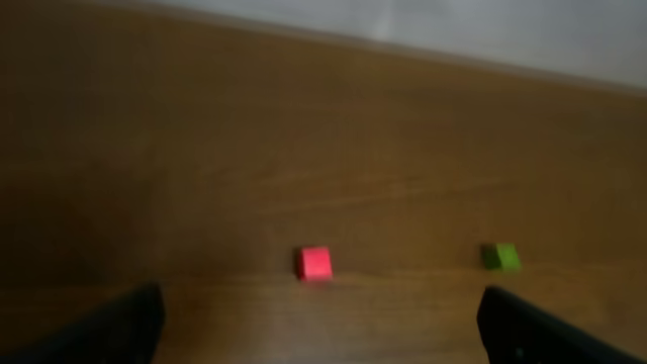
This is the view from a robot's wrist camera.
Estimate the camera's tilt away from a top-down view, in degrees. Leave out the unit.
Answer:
33
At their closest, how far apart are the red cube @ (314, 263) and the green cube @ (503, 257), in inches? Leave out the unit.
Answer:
7.8
